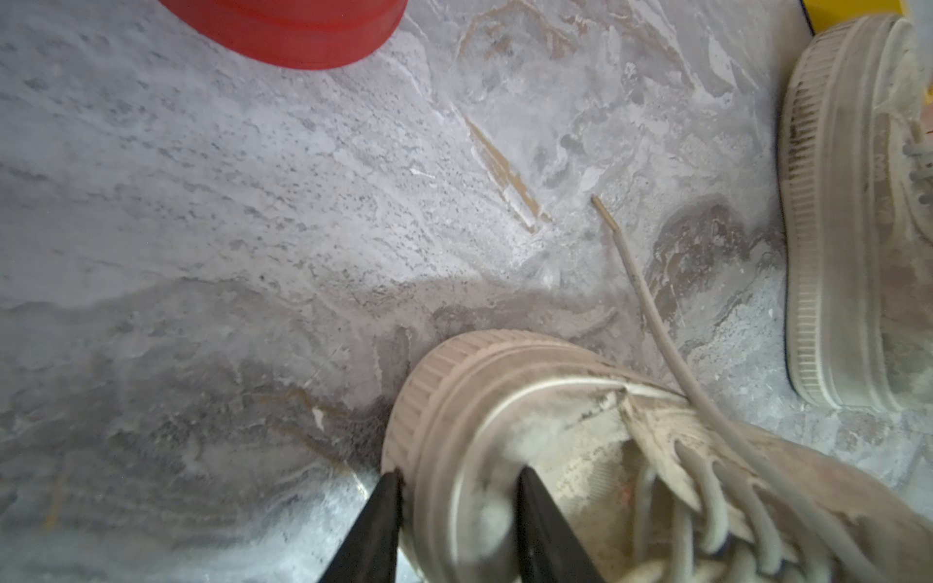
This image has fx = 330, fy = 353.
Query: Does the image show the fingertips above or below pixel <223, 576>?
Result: In the image, the fingertips are above pixel <223, 576>.
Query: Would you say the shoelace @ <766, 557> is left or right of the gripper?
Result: Pretty sure it's right.
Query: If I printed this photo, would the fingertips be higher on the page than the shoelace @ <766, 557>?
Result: Yes.
